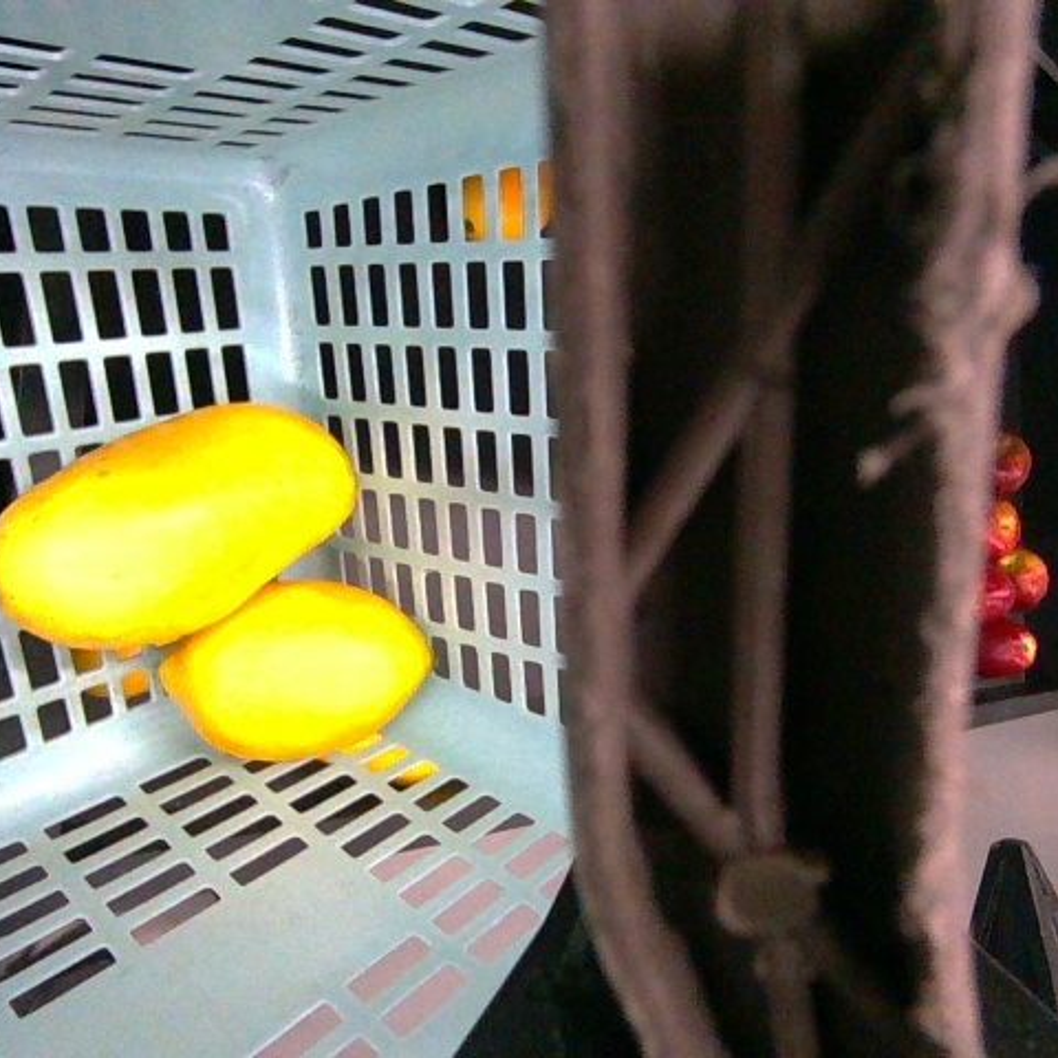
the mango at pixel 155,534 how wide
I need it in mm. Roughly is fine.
61mm
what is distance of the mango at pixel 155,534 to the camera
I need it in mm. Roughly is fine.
249mm
